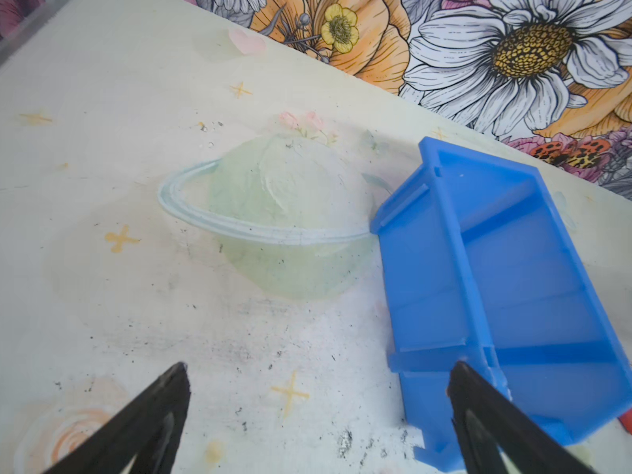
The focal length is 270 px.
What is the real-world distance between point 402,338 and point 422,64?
0.401 meters

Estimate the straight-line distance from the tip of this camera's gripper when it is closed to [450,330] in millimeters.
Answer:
142

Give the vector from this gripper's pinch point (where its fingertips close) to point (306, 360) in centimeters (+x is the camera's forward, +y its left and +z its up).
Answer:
(14.4, 0.9, -5.4)

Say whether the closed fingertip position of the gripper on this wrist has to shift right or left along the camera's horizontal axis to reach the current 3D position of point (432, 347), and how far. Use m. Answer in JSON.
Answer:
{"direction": "right", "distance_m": 0.087}

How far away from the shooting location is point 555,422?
23.6 cm

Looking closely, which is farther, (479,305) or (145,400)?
(479,305)

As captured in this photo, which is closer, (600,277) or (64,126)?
(64,126)

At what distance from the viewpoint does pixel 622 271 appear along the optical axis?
0.472 meters

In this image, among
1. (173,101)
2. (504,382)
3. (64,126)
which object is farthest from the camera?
(173,101)

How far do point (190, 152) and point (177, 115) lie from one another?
0.048 m

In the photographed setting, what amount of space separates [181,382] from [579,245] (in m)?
0.624

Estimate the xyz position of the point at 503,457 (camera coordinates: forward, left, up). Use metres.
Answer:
(0.083, -0.057, -0.063)

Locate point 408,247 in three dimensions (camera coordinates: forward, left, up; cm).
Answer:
(26.1, -9.1, -0.9)

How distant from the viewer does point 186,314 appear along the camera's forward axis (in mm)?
223

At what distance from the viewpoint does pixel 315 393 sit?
0.231 m

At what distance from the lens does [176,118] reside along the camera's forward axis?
0.955 feet

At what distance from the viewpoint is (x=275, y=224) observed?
280mm

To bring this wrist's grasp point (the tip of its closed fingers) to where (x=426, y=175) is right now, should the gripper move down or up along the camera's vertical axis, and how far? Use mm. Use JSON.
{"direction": "up", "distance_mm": 99}

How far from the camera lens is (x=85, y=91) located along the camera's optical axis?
269mm

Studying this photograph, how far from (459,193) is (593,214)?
448mm

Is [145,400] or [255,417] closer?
[145,400]

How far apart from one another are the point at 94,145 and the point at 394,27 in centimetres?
41.0

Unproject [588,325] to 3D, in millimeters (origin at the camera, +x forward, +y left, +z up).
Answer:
(227, -235, -71)

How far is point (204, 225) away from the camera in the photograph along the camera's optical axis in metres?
0.256

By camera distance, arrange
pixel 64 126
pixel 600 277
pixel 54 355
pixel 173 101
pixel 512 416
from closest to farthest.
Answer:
pixel 512 416, pixel 54 355, pixel 64 126, pixel 173 101, pixel 600 277

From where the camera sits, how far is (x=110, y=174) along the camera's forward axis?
0.806 feet

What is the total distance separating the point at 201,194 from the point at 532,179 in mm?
344
